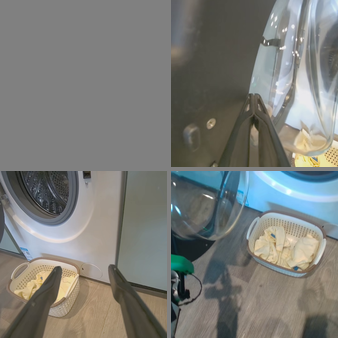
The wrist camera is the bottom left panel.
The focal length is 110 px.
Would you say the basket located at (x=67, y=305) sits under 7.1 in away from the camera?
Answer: no
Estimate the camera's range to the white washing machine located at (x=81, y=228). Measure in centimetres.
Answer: Close to 43 cm.
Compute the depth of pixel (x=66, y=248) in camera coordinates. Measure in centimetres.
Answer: Pixel (x=66, y=248) sits about 53 cm away.
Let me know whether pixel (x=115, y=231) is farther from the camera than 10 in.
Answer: yes
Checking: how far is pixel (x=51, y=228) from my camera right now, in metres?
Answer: The depth is 0.52 m.
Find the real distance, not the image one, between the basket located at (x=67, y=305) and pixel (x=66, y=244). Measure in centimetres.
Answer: Somewhere around 26 cm.
